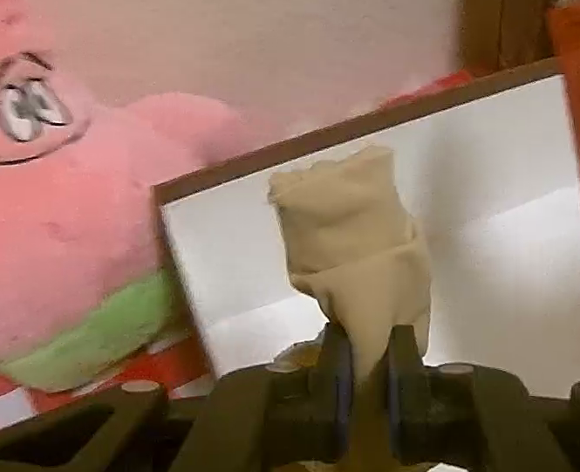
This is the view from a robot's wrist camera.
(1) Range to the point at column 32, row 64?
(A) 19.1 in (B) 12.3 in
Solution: (B)
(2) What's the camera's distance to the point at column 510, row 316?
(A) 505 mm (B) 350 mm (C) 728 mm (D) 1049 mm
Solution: (B)
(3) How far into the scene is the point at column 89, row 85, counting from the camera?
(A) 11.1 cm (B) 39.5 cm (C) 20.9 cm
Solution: (B)
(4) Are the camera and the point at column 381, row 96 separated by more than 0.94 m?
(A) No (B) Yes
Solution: (A)
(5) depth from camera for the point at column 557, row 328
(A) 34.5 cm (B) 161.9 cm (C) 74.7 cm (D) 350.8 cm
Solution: (A)
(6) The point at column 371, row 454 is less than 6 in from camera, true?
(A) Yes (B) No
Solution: (A)
